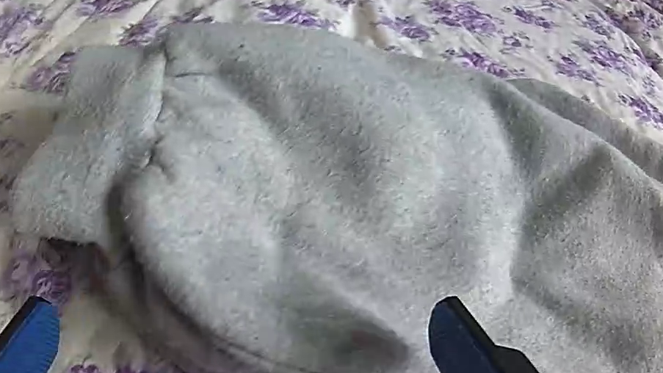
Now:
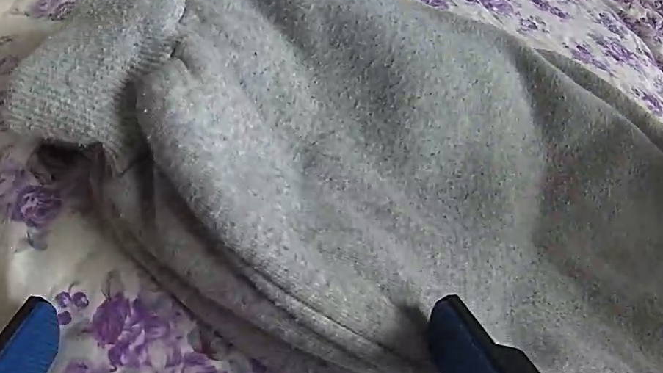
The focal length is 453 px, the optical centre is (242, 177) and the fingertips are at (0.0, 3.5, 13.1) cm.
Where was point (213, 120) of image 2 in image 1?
[186, 220]
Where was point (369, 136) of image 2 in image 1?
[343, 201]
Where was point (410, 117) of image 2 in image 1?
[381, 178]
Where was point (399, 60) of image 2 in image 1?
[367, 127]
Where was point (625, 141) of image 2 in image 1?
[604, 166]
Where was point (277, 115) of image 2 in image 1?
[255, 192]
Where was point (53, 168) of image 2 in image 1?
[63, 250]
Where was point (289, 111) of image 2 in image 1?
[266, 187]
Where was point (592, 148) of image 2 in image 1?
[571, 178]
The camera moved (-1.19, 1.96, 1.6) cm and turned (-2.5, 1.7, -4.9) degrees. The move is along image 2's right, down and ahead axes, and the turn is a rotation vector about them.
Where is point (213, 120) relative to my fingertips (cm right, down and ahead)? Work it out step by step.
Same point in image 1: (186, 220)
Lens distortion: small
Without the rotation = (186, 220) rotated by (2.5, -1.7, 4.9) degrees = (170, 195)
Parallax in y = 195 − 120 = 75 px
Pixels from centre = 195 − 177 = 18 px
Depth = (focal length × move down − pixels from centre × move ahead) / parallax = (453 × 1.96 − 18 × 1.6) / 75 = (887.88 − 28.8) / 75 = 859.08 / 75 = 11.5 cm
Right of the camera = (x − centre x) × depth / focal length = (213 − 242) × 11.5 / 453 = -0.7 cm
Down from the camera = (y − centre y) × depth / focal length = (120 − 177) × 11.5 / 453 = -1.4 cm
Offset = (right, down, depth) − fingertips = (-0.7, -1.4, 11.5) − (0.0, 3.5, 13.1) = (-0.7, -4.9, -1.6) cm
Between the fingers? no
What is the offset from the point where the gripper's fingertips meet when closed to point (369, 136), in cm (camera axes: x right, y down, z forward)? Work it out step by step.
Same point in image 1: (343, 201)
Lens distortion: small
Without the rotation = (343, 201) rotated by (2.5, -1.7, 4.9) degrees = (327, 189)
Parallax in y = 189 − 136 = 53 px
Pixels from centre = 189 − 177 = 12 px
Depth = (focal length × move down − pixels from centre × move ahead) / parallax = (453 × 1.96 − 12 × 1.6) / 53 = (887.88 − 19.2) / 53 = 868.68 / 53 = 16.4 cm
Right of the camera ≈ 4.8 cm
Down from the camera ≈ -1.5 cm
Offset = (right, down, depth) − fingertips = (4.8, -1.5, 16.4) − (0.0, 3.5, 13.1) = (4.8, -5.0, 3.3) cm
Between the fingers? no
